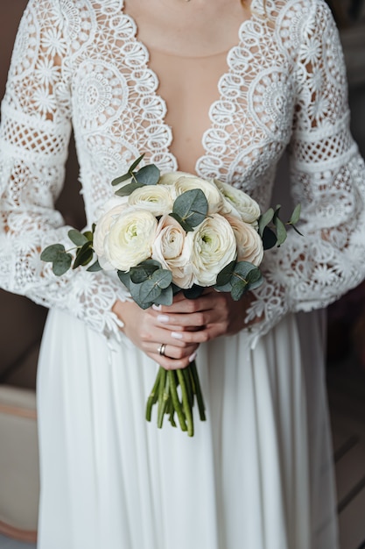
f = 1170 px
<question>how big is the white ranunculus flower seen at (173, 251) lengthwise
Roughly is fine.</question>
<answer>roughly 8 cm</answer>
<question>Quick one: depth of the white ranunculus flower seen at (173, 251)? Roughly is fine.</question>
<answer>roughly 130 cm</answer>
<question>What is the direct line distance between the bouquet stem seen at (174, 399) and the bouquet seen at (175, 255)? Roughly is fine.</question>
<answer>roughly 26 cm</answer>
